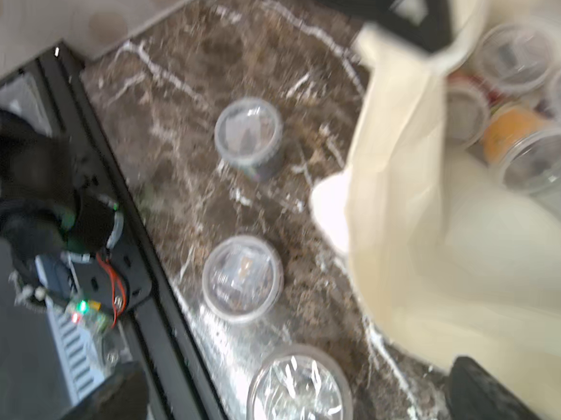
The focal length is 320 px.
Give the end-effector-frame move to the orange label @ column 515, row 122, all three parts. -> Relative to the gripper's fingertips, the orange label @ column 515, row 122 is positioned 19.1cm to the right, 1.4cm up and 22.0cm forward.
